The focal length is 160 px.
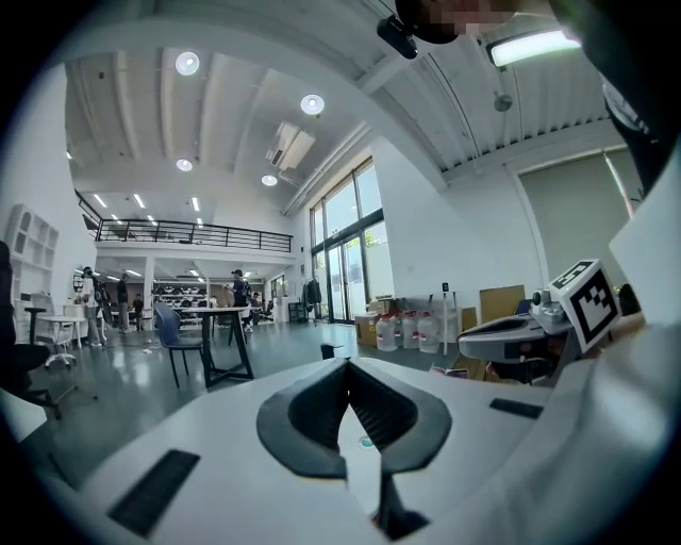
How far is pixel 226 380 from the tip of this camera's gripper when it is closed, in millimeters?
1922

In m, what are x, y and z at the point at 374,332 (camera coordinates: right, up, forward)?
(0.473, -0.861, 2.366)

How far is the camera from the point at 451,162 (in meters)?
1.867

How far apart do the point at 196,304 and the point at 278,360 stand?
4.508 m

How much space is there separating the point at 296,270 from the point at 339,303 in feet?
8.355

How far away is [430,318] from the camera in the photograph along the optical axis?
1893 millimetres

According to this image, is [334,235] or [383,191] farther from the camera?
[334,235]

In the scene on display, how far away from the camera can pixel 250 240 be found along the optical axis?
18.280ft

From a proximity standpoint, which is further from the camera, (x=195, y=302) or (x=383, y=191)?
(x=195, y=302)

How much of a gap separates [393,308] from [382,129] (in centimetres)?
248.8

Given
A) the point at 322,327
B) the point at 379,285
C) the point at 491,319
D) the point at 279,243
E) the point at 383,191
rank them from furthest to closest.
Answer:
the point at 279,243 → the point at 322,327 → the point at 379,285 → the point at 383,191 → the point at 491,319

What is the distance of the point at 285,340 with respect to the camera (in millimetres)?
3138

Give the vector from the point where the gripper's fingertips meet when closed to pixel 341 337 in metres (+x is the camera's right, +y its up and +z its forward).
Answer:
(-0.049, -1.172, 2.974)

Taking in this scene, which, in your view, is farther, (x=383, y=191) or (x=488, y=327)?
(x=383, y=191)

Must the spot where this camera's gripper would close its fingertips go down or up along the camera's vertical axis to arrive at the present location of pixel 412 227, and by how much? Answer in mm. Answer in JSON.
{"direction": "up", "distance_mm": 923}

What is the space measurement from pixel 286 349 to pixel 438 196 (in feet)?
11.665

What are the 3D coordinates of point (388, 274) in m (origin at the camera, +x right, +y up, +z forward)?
(0.997, 0.053, 3.423)

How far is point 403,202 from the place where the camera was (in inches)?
108.06

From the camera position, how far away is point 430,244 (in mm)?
2402

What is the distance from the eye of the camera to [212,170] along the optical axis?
448.7 cm

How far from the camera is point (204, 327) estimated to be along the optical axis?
3.877ft

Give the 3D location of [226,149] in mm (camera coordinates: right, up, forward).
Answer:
(-3969, 4320, 3877)

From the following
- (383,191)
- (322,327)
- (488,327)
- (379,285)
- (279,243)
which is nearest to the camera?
(488,327)

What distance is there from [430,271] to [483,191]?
1476 mm

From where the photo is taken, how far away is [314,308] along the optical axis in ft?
18.180

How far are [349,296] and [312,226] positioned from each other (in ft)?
10.485

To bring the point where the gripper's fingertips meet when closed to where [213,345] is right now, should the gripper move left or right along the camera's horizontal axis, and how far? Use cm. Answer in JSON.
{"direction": "left", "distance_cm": 250.2}
